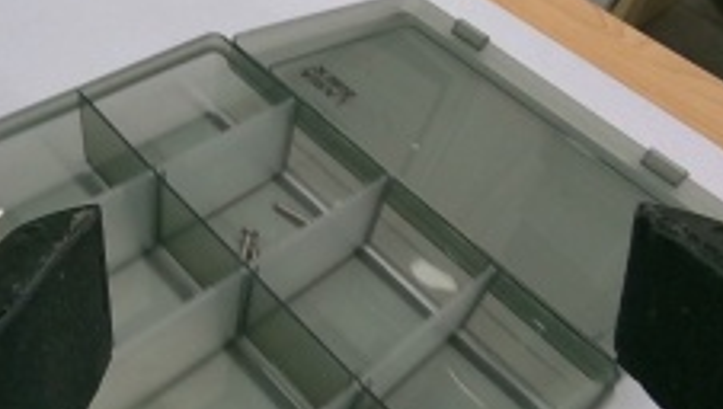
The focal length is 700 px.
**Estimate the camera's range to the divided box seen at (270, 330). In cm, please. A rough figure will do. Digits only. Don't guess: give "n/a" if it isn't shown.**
22

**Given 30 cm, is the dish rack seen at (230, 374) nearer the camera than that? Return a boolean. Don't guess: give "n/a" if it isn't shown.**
n/a

